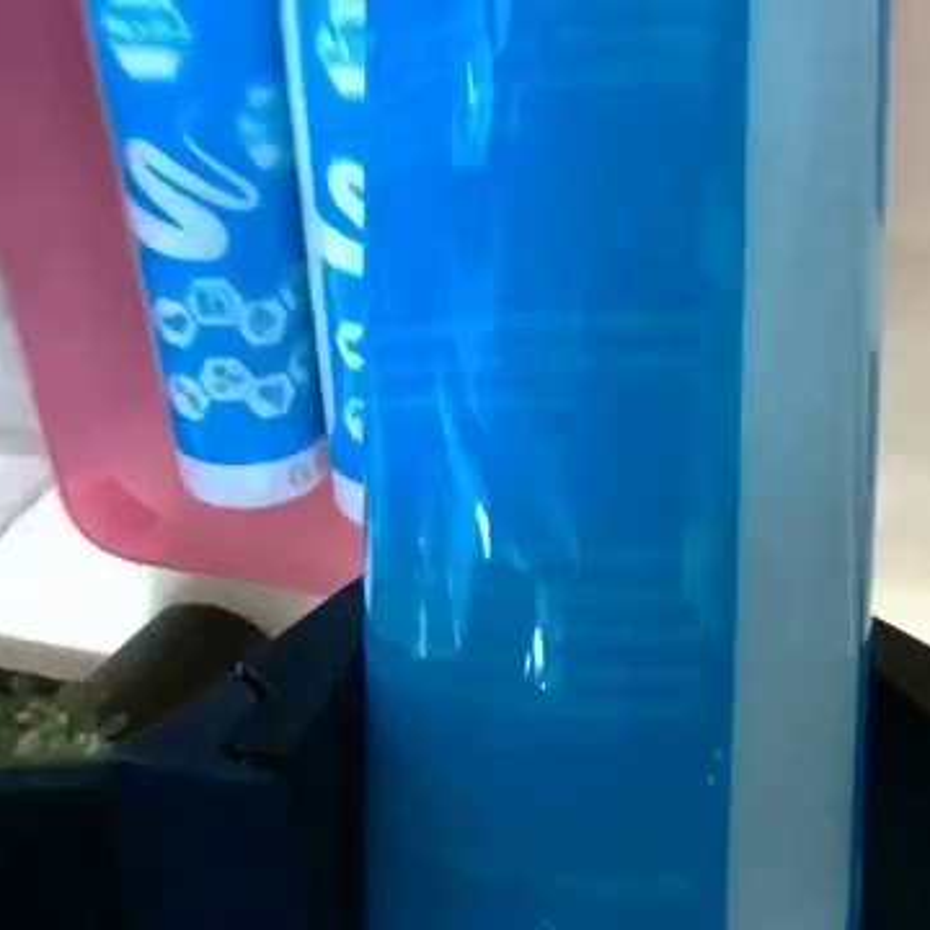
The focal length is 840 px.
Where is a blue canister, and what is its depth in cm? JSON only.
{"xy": [623, 143], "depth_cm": 6.1}
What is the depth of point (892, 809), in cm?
7.7
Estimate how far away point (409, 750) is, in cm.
6.9
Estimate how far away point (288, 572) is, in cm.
25.7
